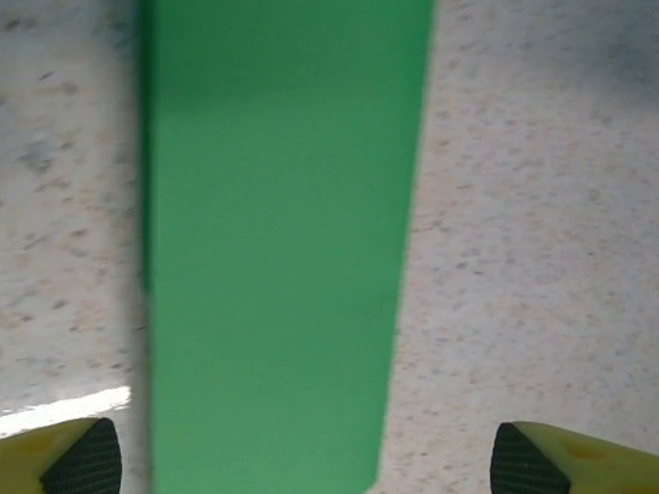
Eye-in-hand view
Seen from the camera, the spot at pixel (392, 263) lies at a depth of 21.2 centimetres.
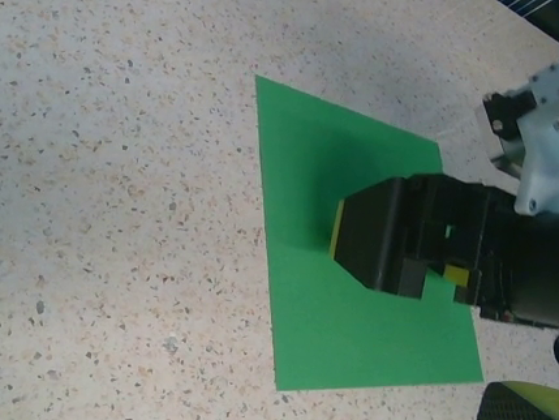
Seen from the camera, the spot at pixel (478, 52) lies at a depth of 57.0 centimetres.
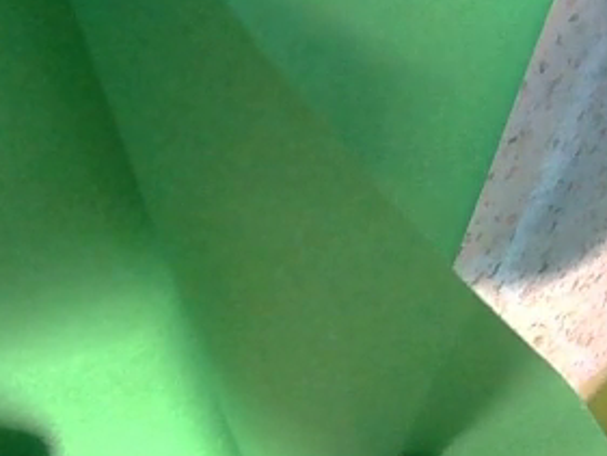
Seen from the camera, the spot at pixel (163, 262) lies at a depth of 8.6 centimetres.
